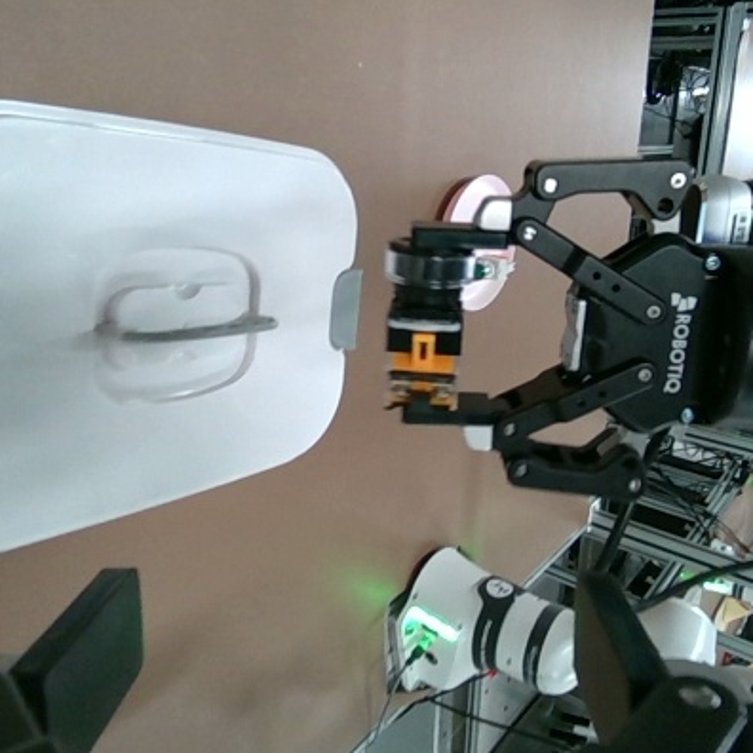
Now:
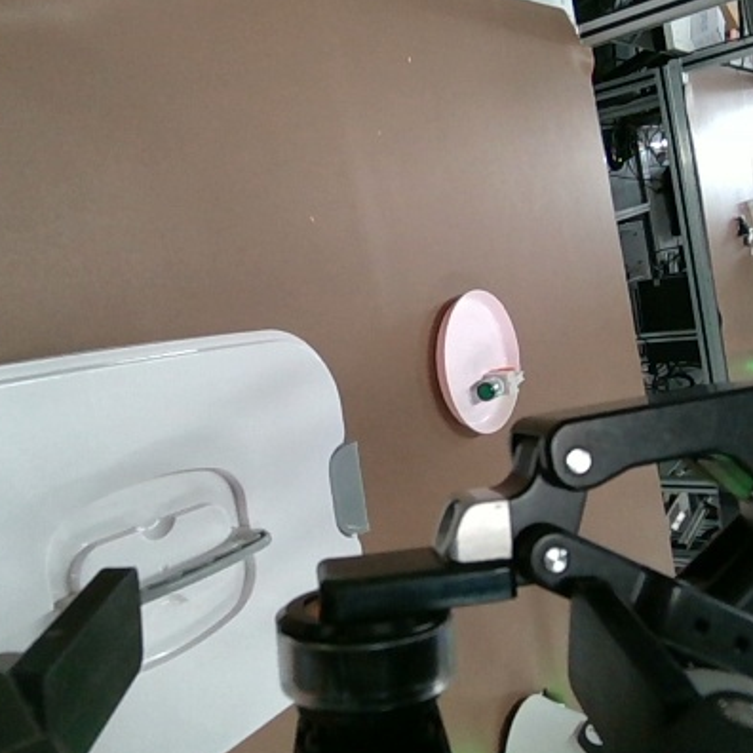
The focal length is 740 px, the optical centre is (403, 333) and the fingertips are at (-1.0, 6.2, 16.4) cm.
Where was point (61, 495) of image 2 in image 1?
[116, 237]
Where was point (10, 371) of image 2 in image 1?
[93, 117]
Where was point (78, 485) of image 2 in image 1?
[131, 233]
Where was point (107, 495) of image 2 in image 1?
[151, 249]
